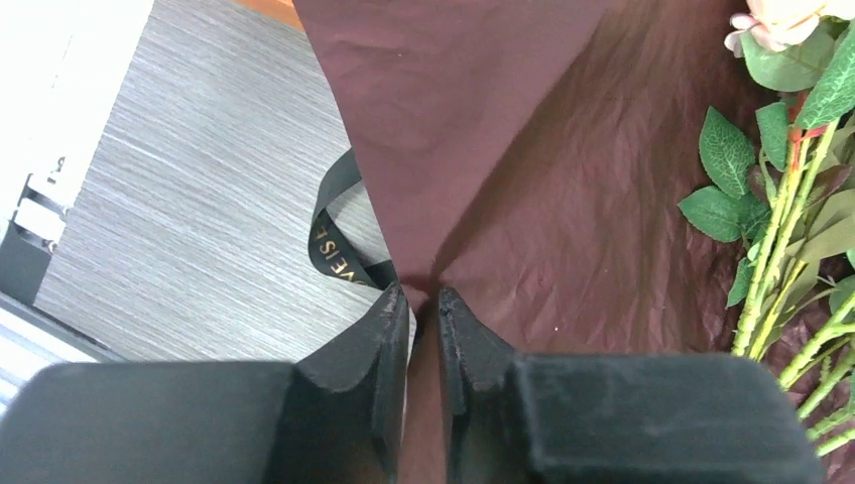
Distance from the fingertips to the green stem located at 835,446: 10in.
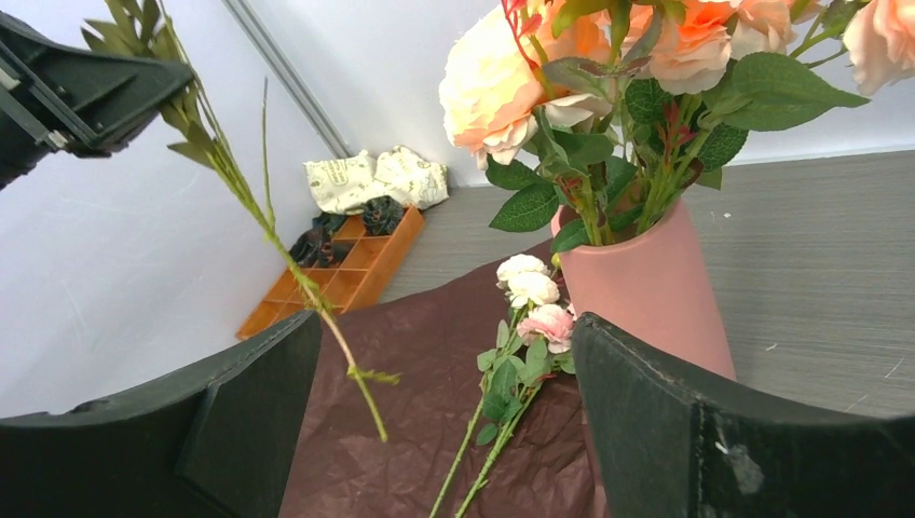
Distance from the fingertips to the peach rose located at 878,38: 6in.
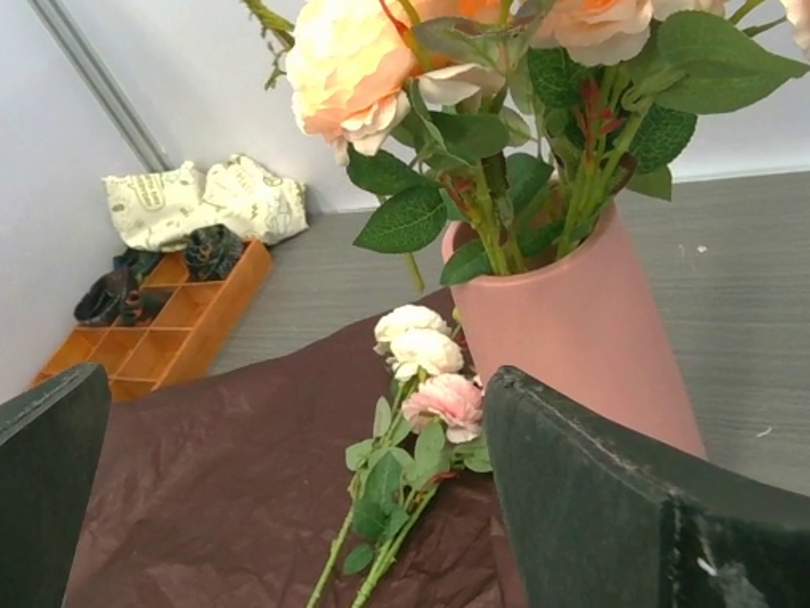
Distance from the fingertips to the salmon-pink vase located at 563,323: 9in.
